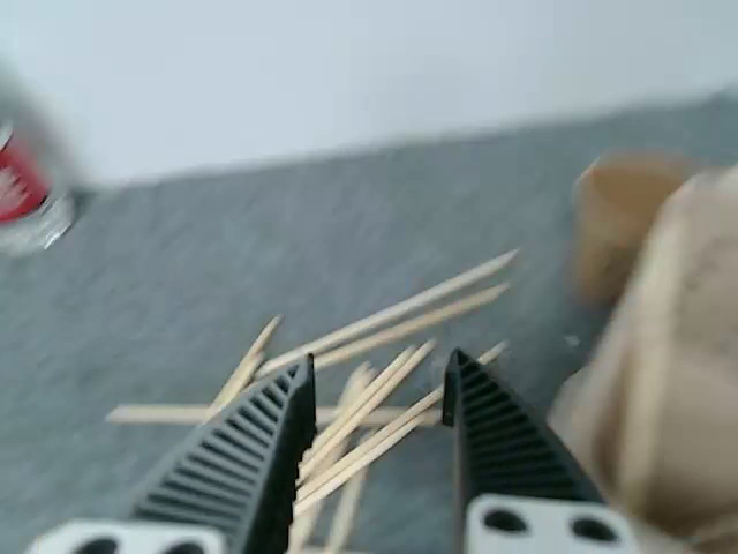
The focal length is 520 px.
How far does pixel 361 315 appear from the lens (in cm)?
40.6

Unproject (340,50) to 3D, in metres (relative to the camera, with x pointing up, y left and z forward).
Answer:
(0.208, 0.024, 0.478)

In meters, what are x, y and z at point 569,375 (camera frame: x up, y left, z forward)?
(-0.069, -0.142, 0.367)

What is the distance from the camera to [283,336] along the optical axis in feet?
1.297

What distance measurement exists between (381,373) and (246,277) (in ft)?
0.479

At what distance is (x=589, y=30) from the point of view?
1.623 ft

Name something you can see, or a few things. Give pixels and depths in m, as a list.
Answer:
- thin wooden chopsticks [392,309]: 0.408 m

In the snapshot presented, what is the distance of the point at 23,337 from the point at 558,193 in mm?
473

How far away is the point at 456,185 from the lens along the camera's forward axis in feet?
1.655

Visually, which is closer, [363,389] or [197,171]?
[363,389]

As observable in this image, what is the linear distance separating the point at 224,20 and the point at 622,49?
0.378 meters

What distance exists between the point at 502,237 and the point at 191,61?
0.318m

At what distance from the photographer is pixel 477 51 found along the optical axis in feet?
1.631

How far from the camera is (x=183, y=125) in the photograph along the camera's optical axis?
1.694 feet

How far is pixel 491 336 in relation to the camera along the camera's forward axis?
15.40 inches

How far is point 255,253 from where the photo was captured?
455 mm

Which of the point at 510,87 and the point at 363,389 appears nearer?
the point at 363,389
